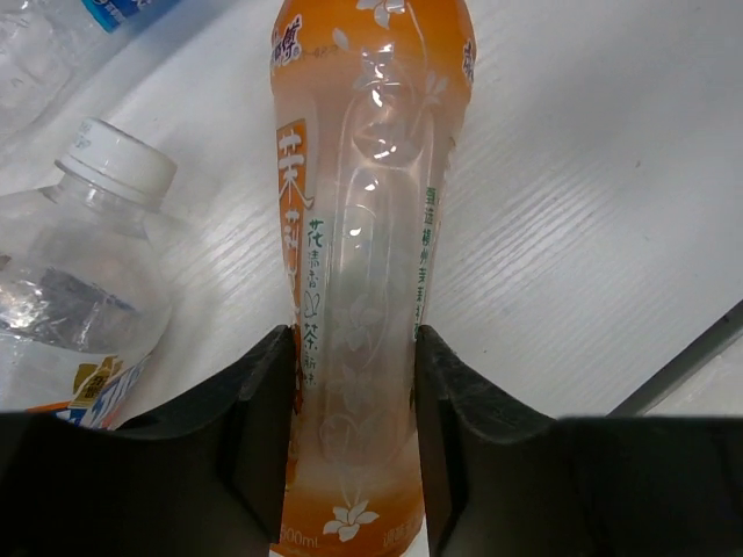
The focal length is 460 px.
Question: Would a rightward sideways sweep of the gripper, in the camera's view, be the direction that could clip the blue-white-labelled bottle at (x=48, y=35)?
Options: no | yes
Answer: no

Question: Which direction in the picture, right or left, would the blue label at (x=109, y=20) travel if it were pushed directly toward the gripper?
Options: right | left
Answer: right

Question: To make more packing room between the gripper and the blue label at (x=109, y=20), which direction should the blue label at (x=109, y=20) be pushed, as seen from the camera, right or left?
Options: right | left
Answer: left

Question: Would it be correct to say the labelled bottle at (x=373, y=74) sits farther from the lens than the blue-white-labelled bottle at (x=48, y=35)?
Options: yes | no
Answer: no

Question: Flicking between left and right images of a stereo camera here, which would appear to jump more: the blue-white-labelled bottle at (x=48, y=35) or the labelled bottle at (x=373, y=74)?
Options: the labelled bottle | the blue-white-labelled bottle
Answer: the labelled bottle

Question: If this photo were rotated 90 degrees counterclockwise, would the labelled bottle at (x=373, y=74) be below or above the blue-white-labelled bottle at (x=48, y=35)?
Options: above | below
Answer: above

